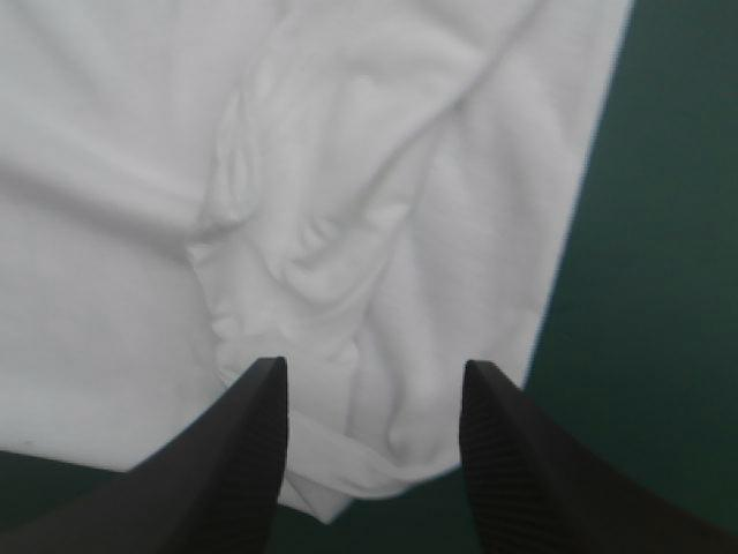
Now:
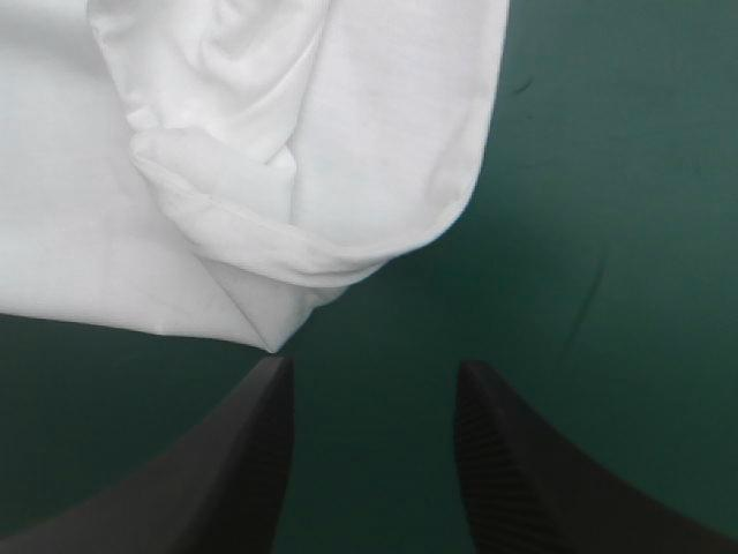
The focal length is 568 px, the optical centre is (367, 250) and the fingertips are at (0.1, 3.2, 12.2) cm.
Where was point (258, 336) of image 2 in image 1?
[312, 514]
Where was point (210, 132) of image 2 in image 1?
[284, 332]
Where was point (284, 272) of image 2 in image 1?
[342, 484]
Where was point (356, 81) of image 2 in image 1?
[417, 283]
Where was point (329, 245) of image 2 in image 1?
[387, 464]
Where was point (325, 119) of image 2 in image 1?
[387, 314]
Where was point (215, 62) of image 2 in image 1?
[295, 279]
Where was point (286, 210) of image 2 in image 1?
[346, 406]
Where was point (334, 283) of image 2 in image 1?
[384, 494]
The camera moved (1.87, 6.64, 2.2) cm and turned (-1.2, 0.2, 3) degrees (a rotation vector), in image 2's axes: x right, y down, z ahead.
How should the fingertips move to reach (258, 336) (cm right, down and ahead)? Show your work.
In image 1: (312, 514)
Lens distortion: small
Corrected for the turn = (312, 514) rotated by (1.2, -0.2, -3) degrees = (324, 502)
Disparity in y = 502 − 336 = 166 px
Pixels from centre = 502 − 250 = 252 px
Depth = (focal length × move down − pixels from centre × move ahead) / disparity = (568 × 6.64 − 252 × 2.2) / 166 = (3771.52 − 554.4) / 166 = 3217.12 / 166 = 19.4 cm
Right of the camera = (x − centre x) × depth / focal length = (258 − 367) × 19.4 / 568 = -3.7 cm
Down from the camera = (y − centre y) × depth / focal length = (336 − 250) × 19.4 / 568 = 2.9 cm
From the fingertips = (right, down, depth) − fingertips = (-3.7, 2.9, 19.4) − (0.1, 3.2, 12.2) = (-3.8, -0.3, 7.2) cm
Between the fingers? no
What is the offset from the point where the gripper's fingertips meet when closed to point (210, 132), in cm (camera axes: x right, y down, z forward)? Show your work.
In image 1: (284, 332)
Lens distortion: small
Corrected for the turn = (284, 332) rotated by (1.2, -0.2, -3) degrees = (286, 324)
Disparity in y = 324 − 132 = 192 px
Pixels from centre = 324 − 250 = 74 px
Depth = (focal length × move down − pixels from centre × move ahead) / disparity = (568 × 6.64 − 74 × 2.2) / 192 = (3771.52 − 162.8) / 192 = 3608.72 / 192 = 18.8 cm
Right of the camera = (x − centre x) × depth / focal length = (210 − 367) × 18.8 / 568 = -5.2 cm
Down from the camera = (y − centre y) × depth / focal length = (132 − 250) × 18.8 / 568 = -3.9 cm
From the fingertips = (right, down, depth) − fingertips = (-5.2, -3.9, 18.8) − (0.1, 3.2, 12.2) = (-5.3, -7.1, 6.6) cm
Between the fingers? no
